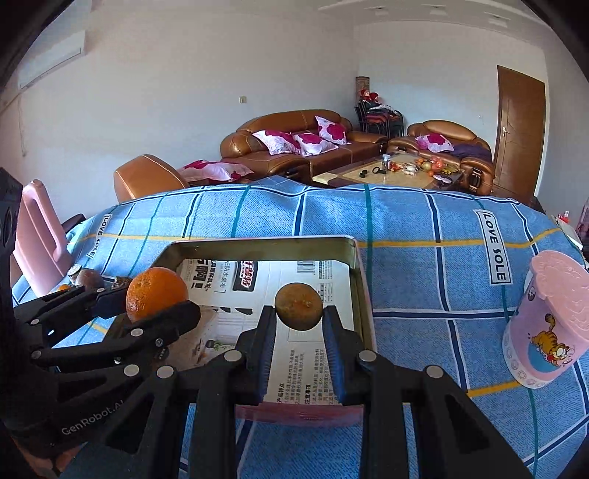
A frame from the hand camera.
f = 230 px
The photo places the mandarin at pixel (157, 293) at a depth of 0.12 m.
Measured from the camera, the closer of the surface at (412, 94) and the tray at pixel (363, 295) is the tray at pixel (363, 295).
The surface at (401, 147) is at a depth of 2.63 m.
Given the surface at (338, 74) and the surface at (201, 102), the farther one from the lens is the surface at (338, 74).
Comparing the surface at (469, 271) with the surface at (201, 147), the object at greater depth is the surface at (201, 147).
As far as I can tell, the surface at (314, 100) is 2.83 m from the camera.
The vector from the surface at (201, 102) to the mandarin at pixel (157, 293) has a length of 2.57 m.
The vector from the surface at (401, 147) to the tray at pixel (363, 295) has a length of 3.21 m.
